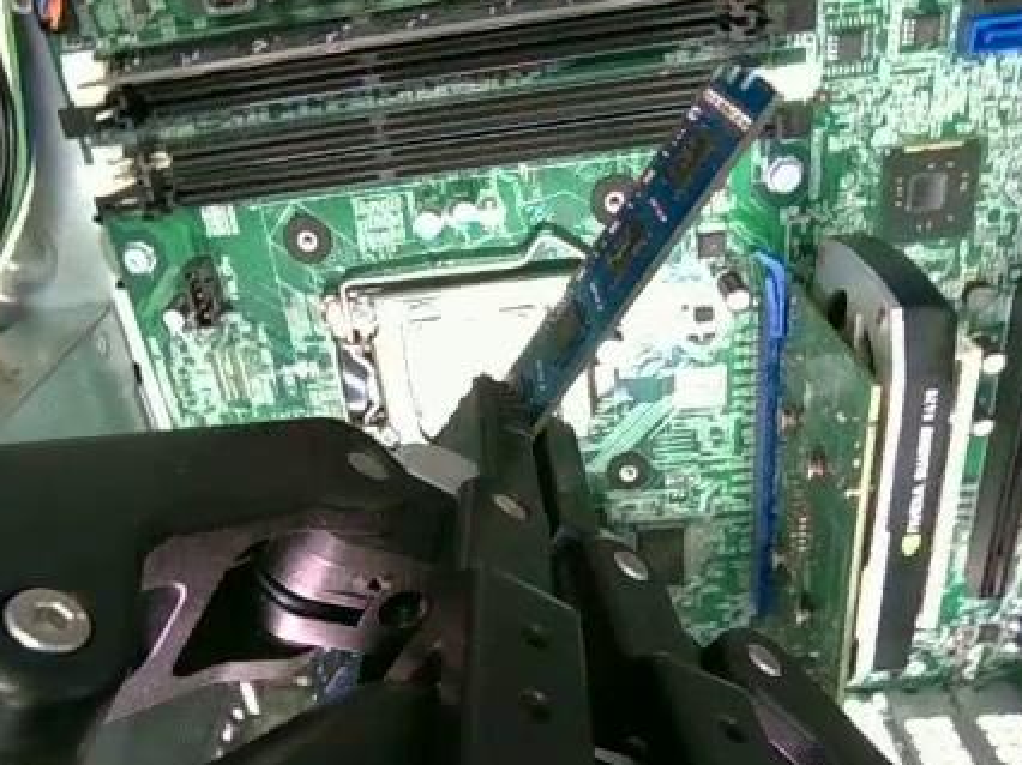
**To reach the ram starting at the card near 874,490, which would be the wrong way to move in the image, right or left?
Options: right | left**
right

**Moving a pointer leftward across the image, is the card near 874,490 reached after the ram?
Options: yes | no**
no

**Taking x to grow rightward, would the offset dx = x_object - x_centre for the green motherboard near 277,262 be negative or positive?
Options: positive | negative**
negative

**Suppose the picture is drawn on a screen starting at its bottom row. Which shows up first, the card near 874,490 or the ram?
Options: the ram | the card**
the card

